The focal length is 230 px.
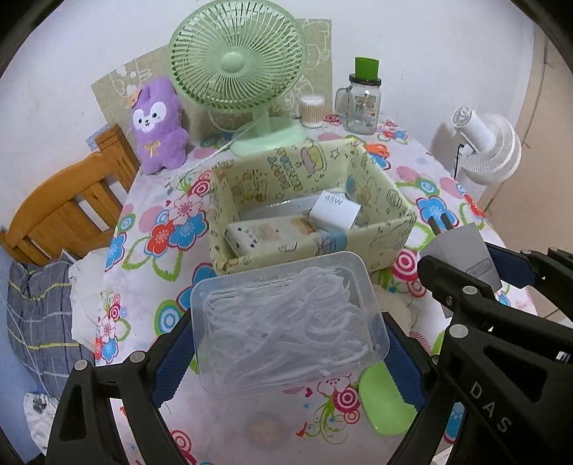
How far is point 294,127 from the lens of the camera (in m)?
0.473

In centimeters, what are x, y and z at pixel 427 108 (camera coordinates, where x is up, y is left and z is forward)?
(43.9, -48.0, 57.6)

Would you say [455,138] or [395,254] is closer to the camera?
[395,254]

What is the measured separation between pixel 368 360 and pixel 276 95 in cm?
38.3

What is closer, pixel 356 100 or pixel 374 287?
pixel 374 287

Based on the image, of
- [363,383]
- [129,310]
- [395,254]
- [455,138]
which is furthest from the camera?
[455,138]

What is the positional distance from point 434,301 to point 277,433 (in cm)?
24.1

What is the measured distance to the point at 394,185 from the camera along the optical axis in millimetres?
217

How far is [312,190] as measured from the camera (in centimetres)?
32.7

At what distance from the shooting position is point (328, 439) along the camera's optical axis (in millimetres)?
150

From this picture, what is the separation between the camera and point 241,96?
301mm

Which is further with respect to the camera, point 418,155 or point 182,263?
point 418,155

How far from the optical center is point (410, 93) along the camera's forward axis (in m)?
0.531

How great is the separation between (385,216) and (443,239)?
145mm

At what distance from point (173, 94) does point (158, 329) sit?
0.466m

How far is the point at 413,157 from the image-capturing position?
0.414 m

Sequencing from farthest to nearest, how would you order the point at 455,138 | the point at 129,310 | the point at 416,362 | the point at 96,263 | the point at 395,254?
the point at 455,138
the point at 96,263
the point at 129,310
the point at 395,254
the point at 416,362

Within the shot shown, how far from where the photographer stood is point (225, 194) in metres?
0.268

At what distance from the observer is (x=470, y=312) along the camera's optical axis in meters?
0.057

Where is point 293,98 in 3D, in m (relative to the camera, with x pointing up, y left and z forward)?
(0.352, -0.018, 0.512)

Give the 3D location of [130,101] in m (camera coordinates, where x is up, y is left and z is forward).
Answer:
(0.321, 0.367, 0.366)

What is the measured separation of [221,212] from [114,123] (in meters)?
0.496

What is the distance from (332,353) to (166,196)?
426 millimetres
